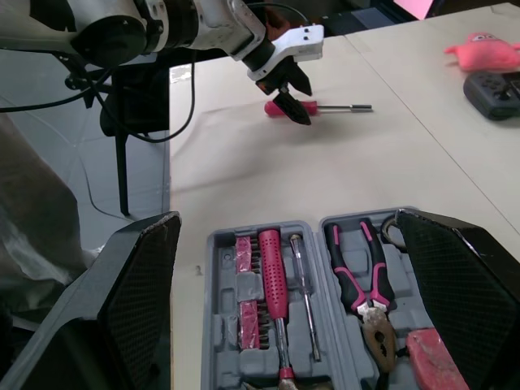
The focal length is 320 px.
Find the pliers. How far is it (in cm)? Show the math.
Position in the image: (378, 329)
Edges: (342, 302), (393, 289)
Apparent size = √((393 - 342)² + (302 - 289)²) = 53 px
True size ≈ 5.0 cm
Distance from the camera = focal length × true size / apparent size = 320 × 5.0 / 53 = 30.2 cm
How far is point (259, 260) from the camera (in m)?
0.35
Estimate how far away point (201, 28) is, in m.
0.37
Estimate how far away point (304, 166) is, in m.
0.45
